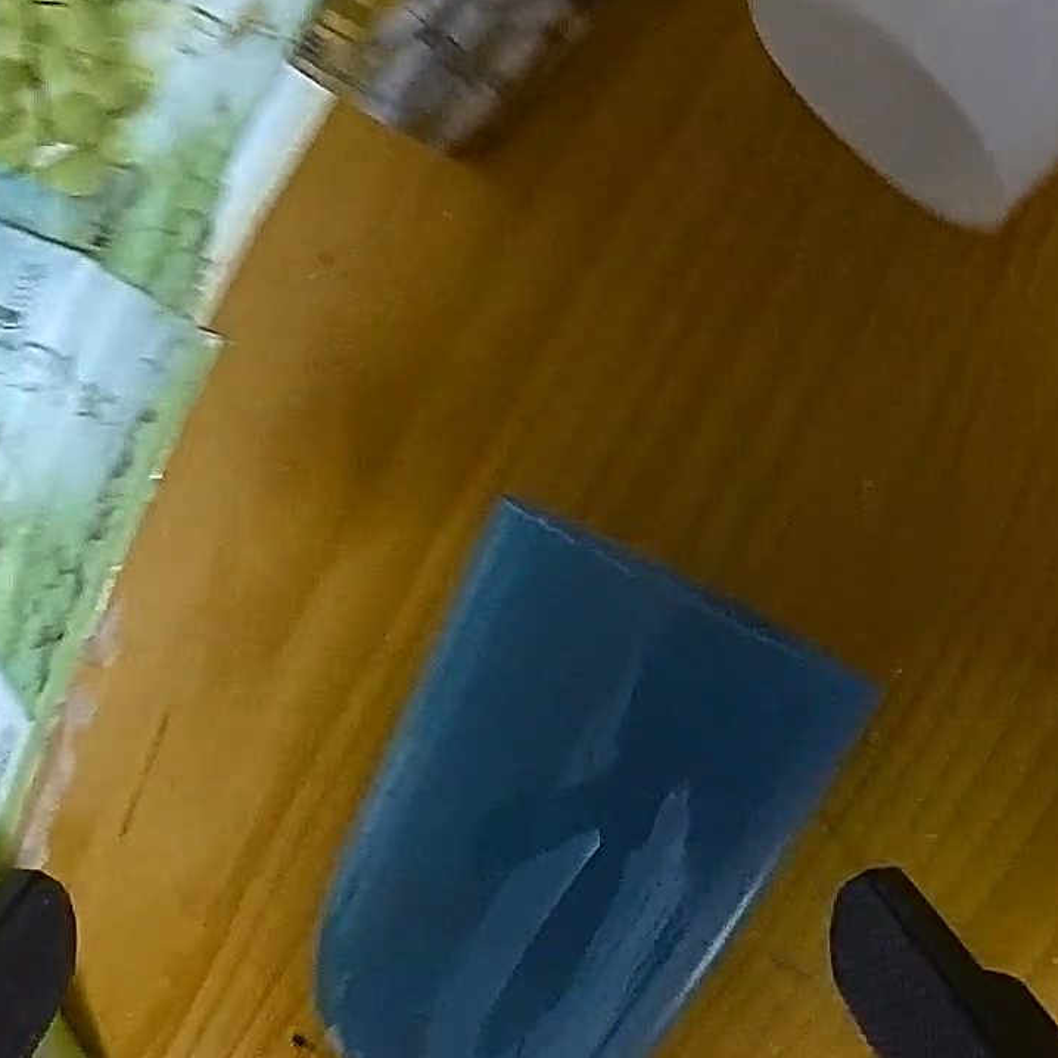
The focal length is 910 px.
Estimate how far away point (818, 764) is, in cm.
12.5
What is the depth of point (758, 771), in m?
0.121
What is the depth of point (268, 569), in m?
0.241
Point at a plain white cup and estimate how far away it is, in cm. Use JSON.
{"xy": [961, 27], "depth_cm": 9.5}
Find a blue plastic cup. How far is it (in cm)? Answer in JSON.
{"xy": [609, 752], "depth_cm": 12.4}
